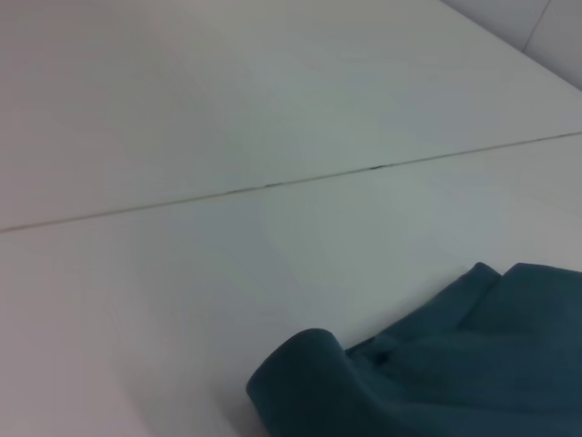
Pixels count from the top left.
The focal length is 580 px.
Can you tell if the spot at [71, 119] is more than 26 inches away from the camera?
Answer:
no
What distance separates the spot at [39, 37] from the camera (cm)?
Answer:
Its depth is about 49.9 centimetres.
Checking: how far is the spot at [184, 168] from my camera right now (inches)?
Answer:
16.2 inches or so.
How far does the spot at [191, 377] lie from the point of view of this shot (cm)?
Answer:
28.1 centimetres, roughly.
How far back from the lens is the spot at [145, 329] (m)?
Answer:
It's about 0.295 metres away.
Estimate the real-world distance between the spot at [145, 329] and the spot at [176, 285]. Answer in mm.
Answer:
The distance is about 37 millimetres.
